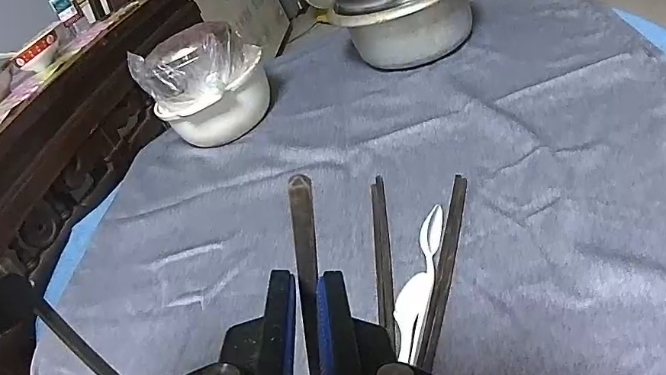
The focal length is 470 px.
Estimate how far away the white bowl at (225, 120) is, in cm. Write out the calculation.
True span ≈ 15.1 cm
Edge pixels: (174, 130), (269, 90)
Span in pixels = sqrt((269 - 174)^2 + (130 - 90)^2) = 103 px
Distance from the camera = focal length * true span / span in pixels = 470 * 15.1 / 103 = 68.9 cm
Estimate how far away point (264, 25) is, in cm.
250.8
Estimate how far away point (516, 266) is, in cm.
32.1
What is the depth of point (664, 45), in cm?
41.8
